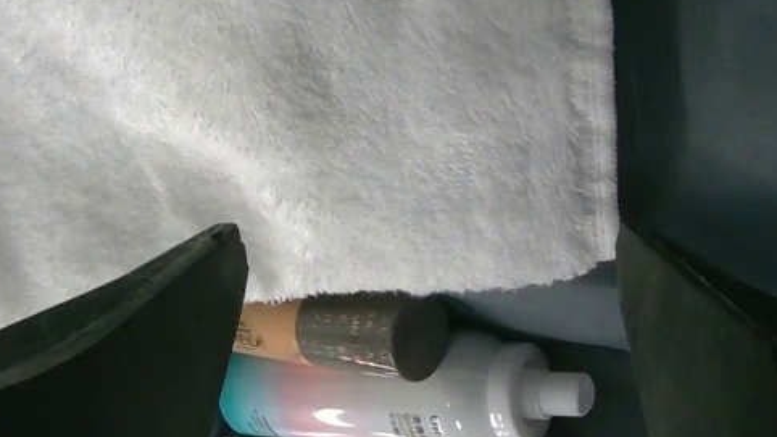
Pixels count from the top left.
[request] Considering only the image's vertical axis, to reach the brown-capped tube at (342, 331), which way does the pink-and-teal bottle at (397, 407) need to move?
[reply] up
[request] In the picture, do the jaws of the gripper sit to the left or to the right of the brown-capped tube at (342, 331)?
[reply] right
